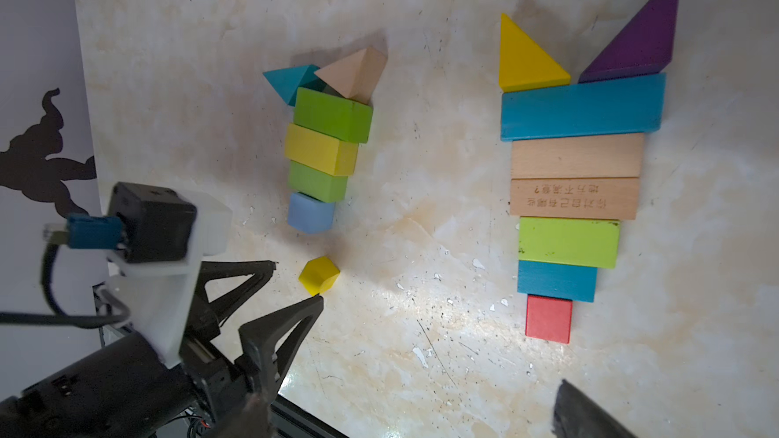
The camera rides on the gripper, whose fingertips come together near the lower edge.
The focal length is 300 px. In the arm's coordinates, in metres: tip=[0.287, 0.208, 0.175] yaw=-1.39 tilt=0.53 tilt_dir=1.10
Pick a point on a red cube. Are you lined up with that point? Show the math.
Red cube: at (549, 318)
Going straight down, the gripper lands at: (499, 278)
Offset right in the image ≈ 0.038 m
Offset up in the image ≈ -0.020 m
Image right, in the arm's axes = (cos(yaw), sin(yaw)) = (cos(-1.39), sin(-1.39)) = (0.180, -0.984)
Image up, in the arm's axes = (-sin(yaw), cos(yaw)) = (0.984, 0.180)
Move = offset right × image right + offset up × image up = 0.038 × (0.180, -0.984) + (-0.020) × (0.984, 0.180) = (-0.013, -0.041) m
Target = tip + move = (0.287, 0.208) + (-0.013, -0.041) = (0.274, 0.167) m
Length of the move = √((-0.013)² + (-0.041)²) = 0.043 m
Lined up (within 0.02 m)? 0.043 ≥ 0.02, so no
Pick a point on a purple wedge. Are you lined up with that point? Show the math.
Purple wedge: at (634, 45)
Going straight down, the gripper lands at: (499, 278)
Offset right in the image ≈ 0.070 m
Offset up in the image ≈ 0.139 m
Image right, in the arm's axes = (cos(yaw), sin(yaw)) = (cos(-1.39), sin(-1.39)) = (0.180, -0.984)
Image up, in the arm's axes = (-sin(yaw), cos(yaw)) = (0.984, 0.180)
Move = offset right × image right + offset up × image up = 0.070 × (0.180, -0.984) + 0.139 × (0.984, 0.180) = (0.149, -0.044) m
Target = tip + move = (0.287, 0.208) + (0.149, -0.044) = (0.436, 0.164) m
Length of the move = √(0.149² + (-0.044)²) = 0.155 m
Lined up (within 0.02 m)? 0.155 ≥ 0.02, so no
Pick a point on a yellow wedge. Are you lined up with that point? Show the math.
Yellow wedge: at (527, 58)
Going straight down, the gripper lands at: (499, 278)
Offset right in the image ≈ 0.015 m
Offset up in the image ≈ 0.141 m
Image right, in the arm's axes = (cos(yaw), sin(yaw)) = (cos(-1.39), sin(-1.39)) = (0.180, -0.984)
Image up, in the arm's axes = (-sin(yaw), cos(yaw)) = (0.984, 0.180)
Move = offset right × image right + offset up × image up = 0.015 × (0.180, -0.984) + 0.141 × (0.984, 0.180) = (0.141, 0.011) m
Target = tip + move = (0.287, 0.208) + (0.141, 0.011) = (0.428, 0.219) m
Length of the move = √(0.141² + 0.011²) = 0.141 m
Lined up (within 0.02 m)? 0.141 ≥ 0.02, so no
